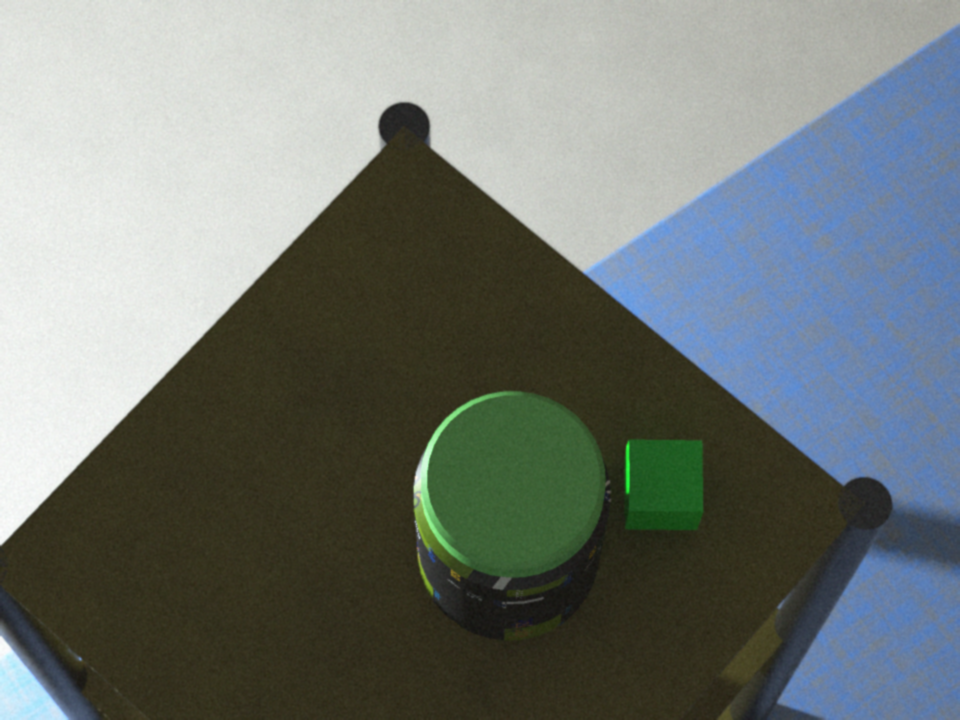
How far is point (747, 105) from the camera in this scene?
2.168 m

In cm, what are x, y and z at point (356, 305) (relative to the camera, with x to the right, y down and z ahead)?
(-4.7, -2.1, 98.9)

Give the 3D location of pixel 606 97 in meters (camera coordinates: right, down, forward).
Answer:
(0.105, -0.217, 2.170)

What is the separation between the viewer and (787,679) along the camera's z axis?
1.240 m

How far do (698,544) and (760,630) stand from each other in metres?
0.215

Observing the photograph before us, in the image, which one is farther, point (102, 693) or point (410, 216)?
point (102, 693)

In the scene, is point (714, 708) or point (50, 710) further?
point (50, 710)

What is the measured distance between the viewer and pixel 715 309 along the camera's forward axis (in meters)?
1.442

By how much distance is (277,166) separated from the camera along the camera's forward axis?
7.051ft

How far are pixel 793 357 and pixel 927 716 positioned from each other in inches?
8.17

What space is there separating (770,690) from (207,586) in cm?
39.5

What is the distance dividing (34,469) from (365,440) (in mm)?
1140

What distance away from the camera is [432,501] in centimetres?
85.5

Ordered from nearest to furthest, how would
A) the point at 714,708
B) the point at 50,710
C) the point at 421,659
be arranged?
the point at 421,659, the point at 714,708, the point at 50,710

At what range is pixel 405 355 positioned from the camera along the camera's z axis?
98.3 centimetres

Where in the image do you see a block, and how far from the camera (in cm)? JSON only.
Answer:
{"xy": [663, 484], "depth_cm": 94.0}

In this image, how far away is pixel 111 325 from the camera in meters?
2.106

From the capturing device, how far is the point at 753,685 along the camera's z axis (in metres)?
1.269
